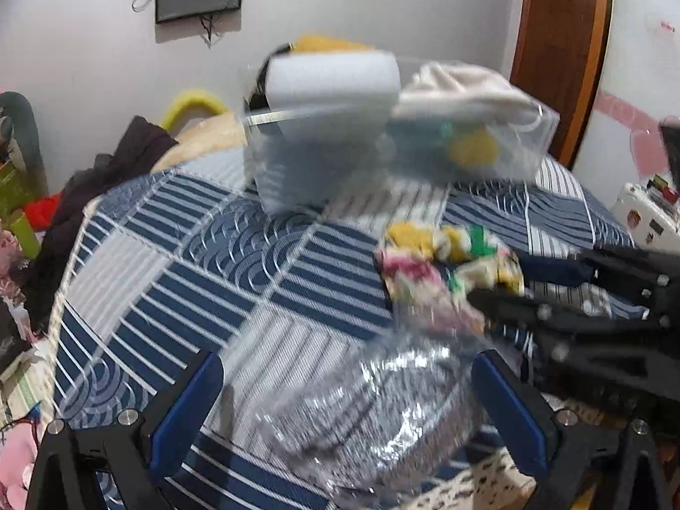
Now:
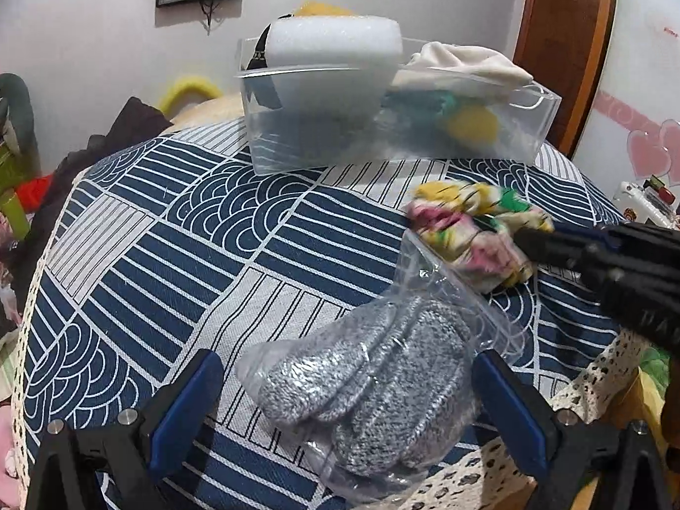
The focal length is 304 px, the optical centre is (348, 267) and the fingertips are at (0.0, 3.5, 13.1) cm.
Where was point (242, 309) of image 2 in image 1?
[257, 345]
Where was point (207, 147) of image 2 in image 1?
[215, 182]
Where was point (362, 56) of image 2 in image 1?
[362, 95]
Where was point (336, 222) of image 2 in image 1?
[341, 258]
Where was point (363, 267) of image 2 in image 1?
[369, 302]
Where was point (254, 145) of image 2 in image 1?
[260, 179]
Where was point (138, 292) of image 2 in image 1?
[159, 330]
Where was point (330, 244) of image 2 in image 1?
[336, 282]
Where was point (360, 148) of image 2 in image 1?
[362, 179]
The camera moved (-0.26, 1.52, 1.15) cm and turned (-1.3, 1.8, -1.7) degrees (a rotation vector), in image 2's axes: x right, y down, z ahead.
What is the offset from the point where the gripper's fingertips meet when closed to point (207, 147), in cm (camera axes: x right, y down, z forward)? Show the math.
Match in image 1: (215, 182)
Lens distortion: too large to triangulate
Depth by eye ≈ 20.9 cm
Right of the camera ≈ -11.2 cm
Down from the camera ≈ -9.5 cm
Offset = (right, down, depth) − fingertips = (-11.2, -9.5, 20.9) − (0.0, 3.5, 13.1) = (-11.2, -13.0, 7.8) cm
Is that point where the fingertips would close? no
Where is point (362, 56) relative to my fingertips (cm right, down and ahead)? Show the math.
Match in image 1: (362, 95)
Lens distortion: too large to triangulate
Depth by eye ≈ 13.8 cm
Right of the camera ≈ 0.8 cm
Down from the camera ≈ -11.6 cm
Offset = (right, down, depth) − fingertips = (0.8, -11.6, 13.8) − (0.0, 3.5, 13.1) = (0.8, -15.1, 0.7) cm
Is that point where the fingertips would close? no
